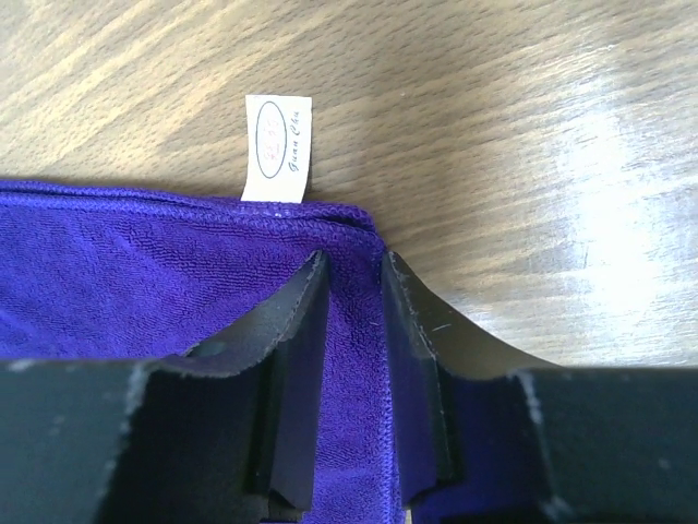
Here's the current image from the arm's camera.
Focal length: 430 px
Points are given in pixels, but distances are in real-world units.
1. Find the distance between the spot at pixel column 557, row 284 and the spot at pixel column 131, row 333. Roughly is fine.
7 inches
2. Find the distance between the spot at pixel column 25, row 110 and the spot at pixel column 493, row 58. Roughly is fine.
7 inches
3. Find the distance between the spot at pixel column 512, row 164 and the spot at pixel column 224, row 97. Roughly is fine.
4 inches
4. The spot at pixel column 512, row 164 — depth? Roughly is fine.
5 inches
5. How far back from the lens is the spot at pixel column 131, row 333? Roughly is fine.
8 inches
